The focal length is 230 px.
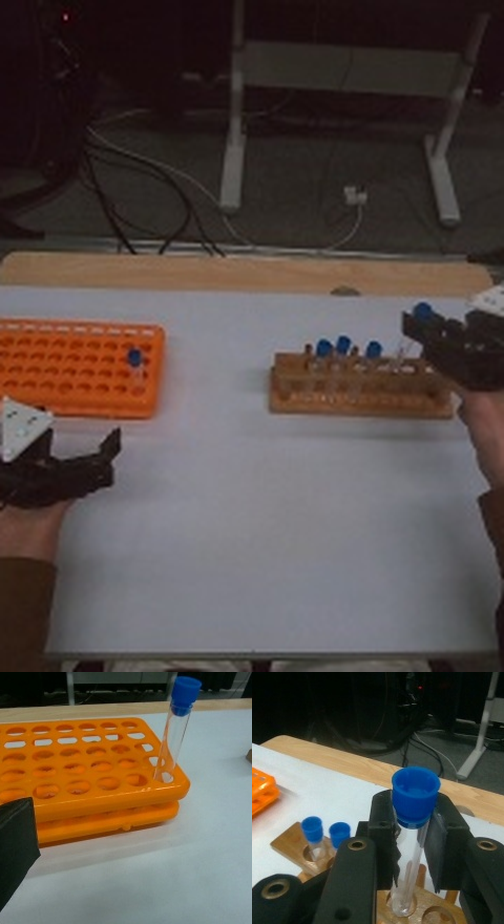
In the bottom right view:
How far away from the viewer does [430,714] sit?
2.110m

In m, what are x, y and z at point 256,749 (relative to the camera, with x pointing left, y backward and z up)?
(0.297, -0.568, 0.120)

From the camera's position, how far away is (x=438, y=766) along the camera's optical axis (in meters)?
1.578

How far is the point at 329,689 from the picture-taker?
1497mm

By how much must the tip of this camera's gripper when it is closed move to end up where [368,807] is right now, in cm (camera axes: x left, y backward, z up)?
(2.9, -26.4, -0.8)

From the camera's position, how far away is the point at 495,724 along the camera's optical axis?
1907 millimetres

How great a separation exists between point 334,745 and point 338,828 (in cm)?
157.6

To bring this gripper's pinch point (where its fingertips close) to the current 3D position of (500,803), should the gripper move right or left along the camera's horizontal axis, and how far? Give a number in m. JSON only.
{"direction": "right", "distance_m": 0.198}

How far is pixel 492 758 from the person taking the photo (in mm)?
1574

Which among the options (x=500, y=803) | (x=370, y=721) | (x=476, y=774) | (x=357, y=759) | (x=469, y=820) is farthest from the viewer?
(x=370, y=721)

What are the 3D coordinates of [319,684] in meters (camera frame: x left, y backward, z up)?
(0.379, -1.499, 0.739)

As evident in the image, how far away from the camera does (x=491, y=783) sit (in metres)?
1.368

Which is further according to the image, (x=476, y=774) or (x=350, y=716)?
(x=350, y=716)

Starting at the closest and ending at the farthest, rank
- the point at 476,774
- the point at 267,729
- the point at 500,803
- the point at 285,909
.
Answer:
the point at 285,909 → the point at 500,803 → the point at 267,729 → the point at 476,774

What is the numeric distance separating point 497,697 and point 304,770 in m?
1.415

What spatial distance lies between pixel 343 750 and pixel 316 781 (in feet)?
4.175

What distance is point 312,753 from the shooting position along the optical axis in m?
0.571

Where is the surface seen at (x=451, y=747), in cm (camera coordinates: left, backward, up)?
(-57.3, -176.6, 39.9)

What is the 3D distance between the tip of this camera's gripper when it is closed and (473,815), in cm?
29.4

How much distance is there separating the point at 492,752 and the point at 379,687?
36.46 inches

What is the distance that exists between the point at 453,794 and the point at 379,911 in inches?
11.77

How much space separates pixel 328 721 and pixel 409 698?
0.694 metres

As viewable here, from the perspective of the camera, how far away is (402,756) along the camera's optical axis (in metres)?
1.716

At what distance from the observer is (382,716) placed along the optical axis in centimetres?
152.7

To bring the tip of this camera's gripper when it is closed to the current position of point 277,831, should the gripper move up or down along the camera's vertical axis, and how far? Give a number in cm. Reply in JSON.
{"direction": "down", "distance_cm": 4.4}

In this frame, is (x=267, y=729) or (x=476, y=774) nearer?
(x=267, y=729)

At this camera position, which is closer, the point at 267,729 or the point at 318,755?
the point at 318,755
